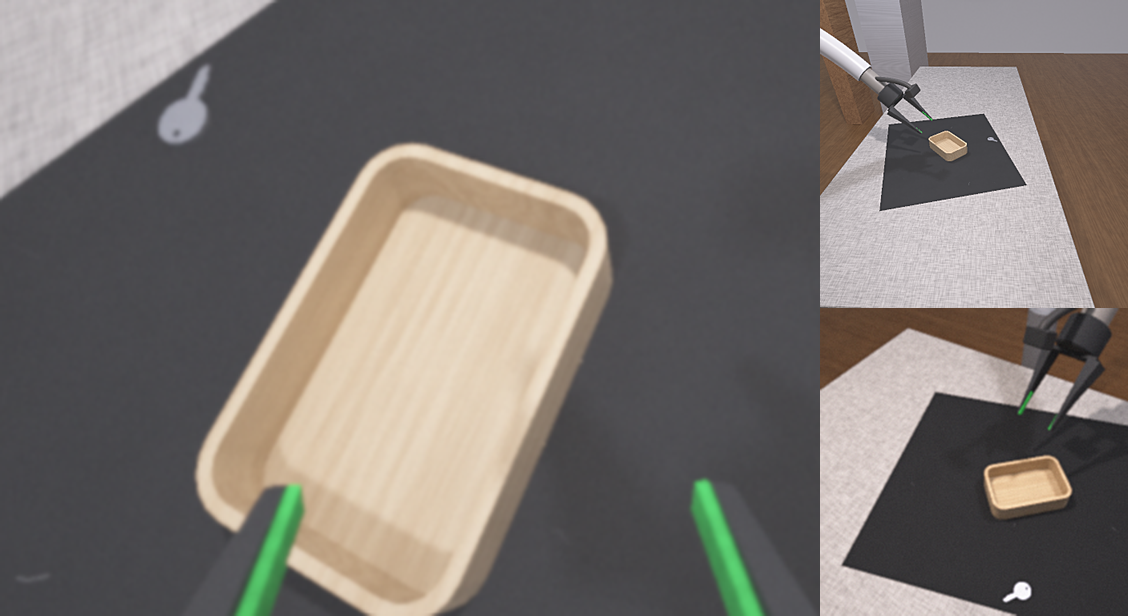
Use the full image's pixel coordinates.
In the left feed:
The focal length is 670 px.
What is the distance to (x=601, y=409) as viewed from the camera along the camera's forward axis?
209 mm

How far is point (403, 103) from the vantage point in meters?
0.271

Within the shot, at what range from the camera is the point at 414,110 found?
268 mm

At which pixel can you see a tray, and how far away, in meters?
(414, 379), 0.230 meters

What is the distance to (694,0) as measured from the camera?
0.242 m

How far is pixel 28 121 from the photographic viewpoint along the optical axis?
338mm

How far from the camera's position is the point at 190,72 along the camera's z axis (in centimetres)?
31.5

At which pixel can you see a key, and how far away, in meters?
[188,114], 0.302 meters
